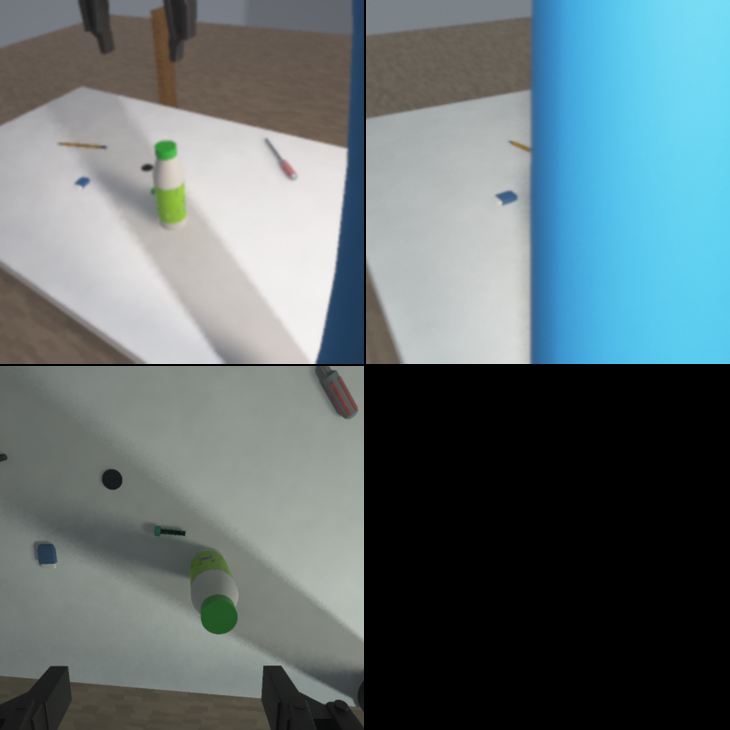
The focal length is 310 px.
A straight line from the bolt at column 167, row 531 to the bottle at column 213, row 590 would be 12.1cm long.
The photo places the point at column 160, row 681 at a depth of 42.8cm.
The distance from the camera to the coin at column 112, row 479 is 35.6cm.
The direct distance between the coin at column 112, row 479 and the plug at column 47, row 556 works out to 12.4cm.
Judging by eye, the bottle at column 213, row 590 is 26.6cm from the camera.
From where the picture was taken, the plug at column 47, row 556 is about 37.6cm away.
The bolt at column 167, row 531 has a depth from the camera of 36.4cm.
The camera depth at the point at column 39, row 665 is 42.4cm.
